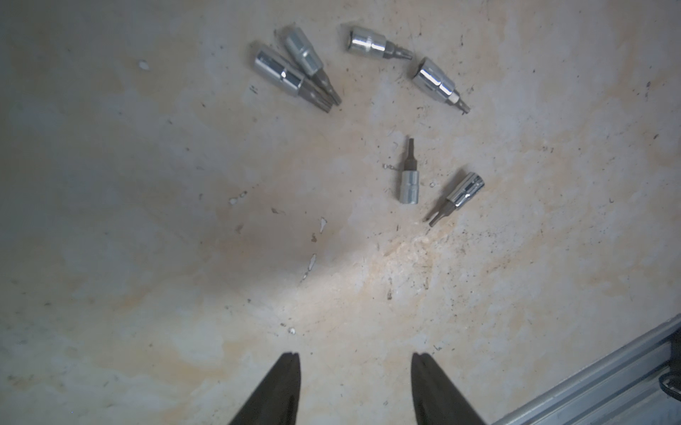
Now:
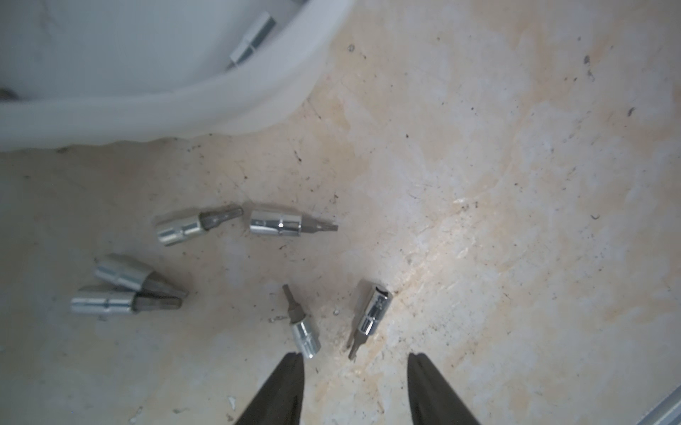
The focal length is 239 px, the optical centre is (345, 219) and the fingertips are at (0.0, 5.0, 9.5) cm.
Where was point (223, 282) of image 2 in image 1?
[365, 112]
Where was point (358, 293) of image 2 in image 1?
[452, 177]
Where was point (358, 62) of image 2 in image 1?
out of view
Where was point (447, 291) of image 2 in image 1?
[508, 208]
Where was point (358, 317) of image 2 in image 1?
[447, 194]
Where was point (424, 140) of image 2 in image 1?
[542, 81]
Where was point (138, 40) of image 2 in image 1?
out of view
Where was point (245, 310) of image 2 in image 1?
[369, 146]
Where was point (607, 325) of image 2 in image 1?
[587, 287]
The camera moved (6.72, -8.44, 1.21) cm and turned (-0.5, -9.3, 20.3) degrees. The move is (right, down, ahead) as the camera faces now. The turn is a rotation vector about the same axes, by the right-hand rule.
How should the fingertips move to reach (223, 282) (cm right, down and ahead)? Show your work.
Match in image 1: (365, 112)
Lens distortion: small
Corrected for the turn = (365, 112) rotated by (0.5, 9.3, -20.3) degrees = (364, 101)
Disparity in y = 101 - 282 = -181 px
Pixels from centre = 101 - 219 = -118 px
Depth = (focal length * move down - pixels from centre * move ahead) / disparity = (239 * (-8.44) - (-118) * 1.21) / (-181) = (-2017.16 - (-142.78)) / (-181) = -1874.38 / (-181) = 10.4 cm
Right of the camera ~ -5.3 cm
Down from the camera ~ 2.5 cm
From the fingertips = (right, down, depth) - fingertips = (-5.3, 2.5, 10.4) - (0.0, 5.0, 9.5) = (-5.3, -2.5, 0.9) cm
Between the fingers? no
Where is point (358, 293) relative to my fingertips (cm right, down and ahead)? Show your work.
Match in image 1: (452, 177)
Lens distortion: small
Corrected for the turn = (452, 177) rotated by (0.5, 9.3, -20.3) degrees = (478, 126)
Disparity in y = 126 - 293 = -167 px
Pixels from centre = 126 - 219 = -93 px
Depth = (focal length * move down - pixels from centre * move ahead) / disparity = (239 * (-8.44) - (-93) * 1.21) / (-167) = (-2017.16 - (-112.53)) / (-167) = -1904.63 / (-167) = 11.4 cm
Right of the camera ~ 0.6 cm
Down from the camera ~ 3.3 cm
From the fingertips = (right, down, depth) - fingertips = (0.6, 3.3, 11.4) - (0.0, 5.0, 9.5) = (0.6, -1.7, 1.9) cm
Between the fingers? no
